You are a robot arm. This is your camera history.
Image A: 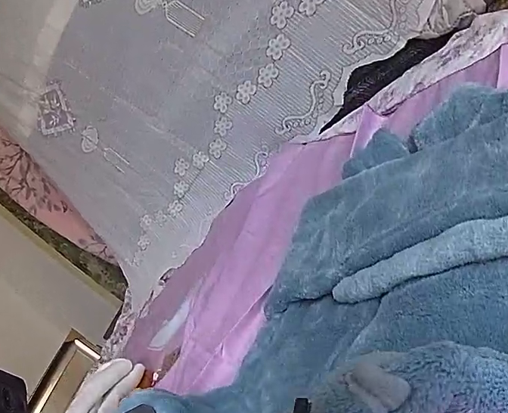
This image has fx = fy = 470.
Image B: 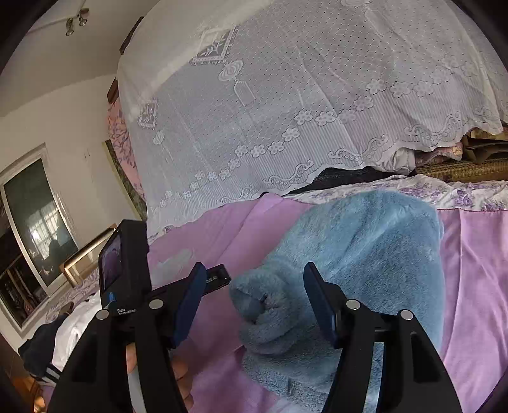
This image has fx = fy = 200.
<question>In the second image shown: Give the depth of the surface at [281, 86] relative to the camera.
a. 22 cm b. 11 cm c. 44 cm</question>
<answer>c. 44 cm</answer>
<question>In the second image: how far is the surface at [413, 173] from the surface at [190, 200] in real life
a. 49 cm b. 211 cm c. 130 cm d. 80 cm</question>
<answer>d. 80 cm</answer>
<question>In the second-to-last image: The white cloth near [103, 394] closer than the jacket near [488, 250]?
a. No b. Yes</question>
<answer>a. No</answer>
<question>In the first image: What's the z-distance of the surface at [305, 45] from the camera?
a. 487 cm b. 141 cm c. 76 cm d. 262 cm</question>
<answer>c. 76 cm</answer>
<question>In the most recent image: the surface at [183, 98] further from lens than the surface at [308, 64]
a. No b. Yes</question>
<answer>b. Yes</answer>
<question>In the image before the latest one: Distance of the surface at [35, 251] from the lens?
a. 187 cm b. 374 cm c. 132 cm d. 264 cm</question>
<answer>a. 187 cm</answer>
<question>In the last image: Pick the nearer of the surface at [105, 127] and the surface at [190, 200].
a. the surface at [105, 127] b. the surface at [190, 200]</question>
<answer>b. the surface at [190, 200]</answer>
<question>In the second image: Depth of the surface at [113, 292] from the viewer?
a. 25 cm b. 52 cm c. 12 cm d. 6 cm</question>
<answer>c. 12 cm</answer>
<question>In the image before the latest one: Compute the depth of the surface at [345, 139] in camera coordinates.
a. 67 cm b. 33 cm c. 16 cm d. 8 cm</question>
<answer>a. 67 cm</answer>
